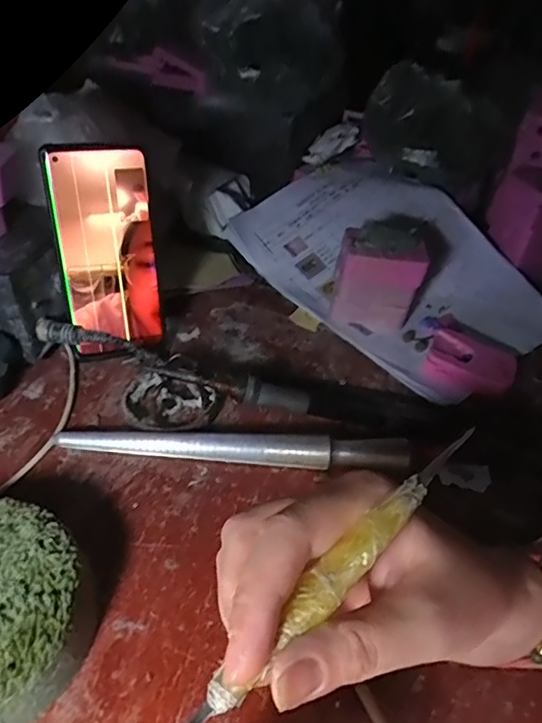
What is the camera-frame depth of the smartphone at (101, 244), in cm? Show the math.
Opposite edges: (97, 145), (118, 337)
Actual size parallel to the image plane: about 14.7 cm
Apparent size = sqrt((118 - 97)^2 + (337 - 145)^2) = 193 px
Focal length: about 540 px
Depth = focal length * actual size / apparent size = 540 * 14.7 / 193 = 41.1 cm
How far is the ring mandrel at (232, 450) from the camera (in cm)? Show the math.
Opposite edges: (56, 446), (411, 455)
Actual size parallel to the image plane: about 24.2 cm
Apparent size = sqrt((411 - 56)^2 + (455 - 446)^2) = 355 px
Depth = focal length * actual size / apparent size = 540 * 24.2 / 355 = 36.8 cm
